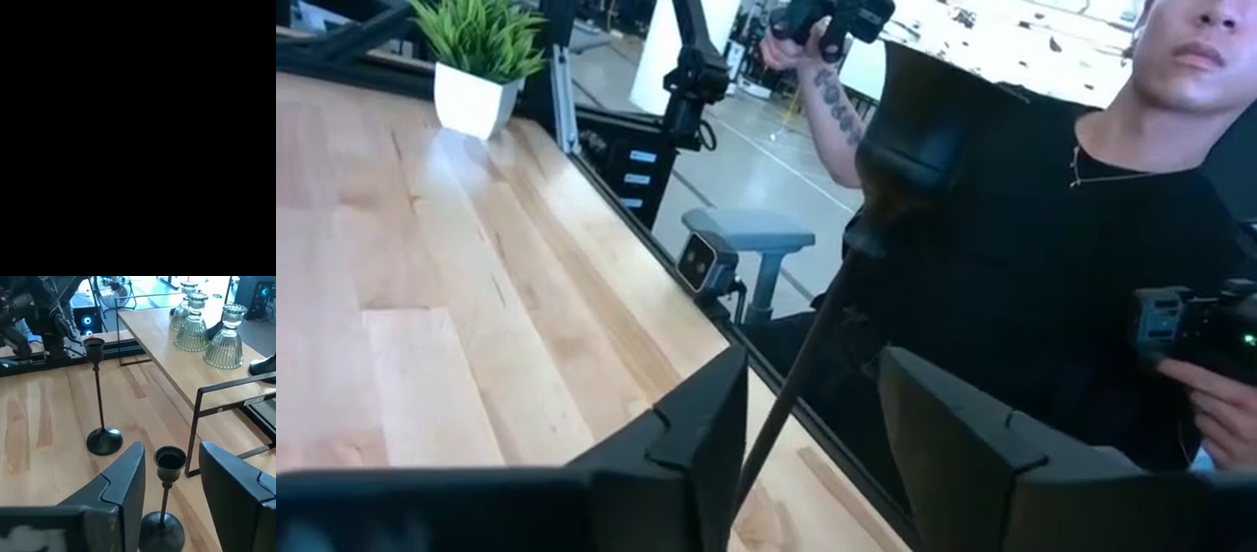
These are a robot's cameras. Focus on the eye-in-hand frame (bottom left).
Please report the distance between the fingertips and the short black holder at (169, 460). about 15cm
